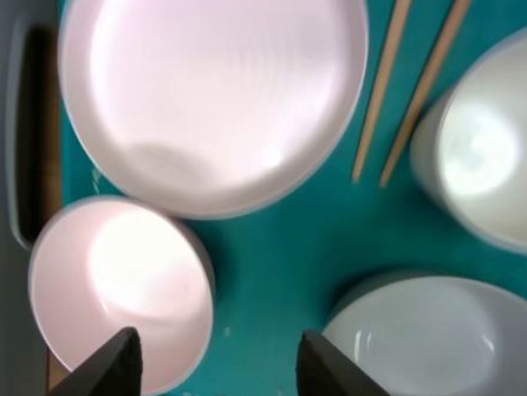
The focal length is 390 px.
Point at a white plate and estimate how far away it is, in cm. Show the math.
Location: (212, 82)
Opposite edges: (66, 107), (353, 107)
Size in the image = 353 - 66 = 287 px
Actual size: about 17.6 cm
Distance from the camera = focal length * actual size / size in the image = 390 * 17.6 / 287 = 23.9 cm
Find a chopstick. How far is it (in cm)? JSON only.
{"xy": [455, 17], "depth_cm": 19.8}
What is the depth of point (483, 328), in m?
0.213
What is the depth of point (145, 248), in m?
0.262
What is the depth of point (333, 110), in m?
0.216
